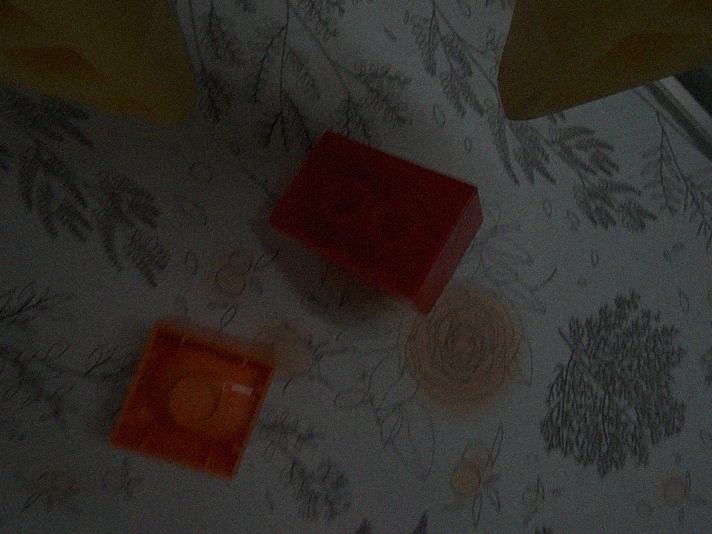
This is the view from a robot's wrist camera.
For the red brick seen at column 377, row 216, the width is 32 mm.
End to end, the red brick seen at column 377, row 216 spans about 50 mm.
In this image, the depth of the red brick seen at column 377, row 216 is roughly 109 mm.
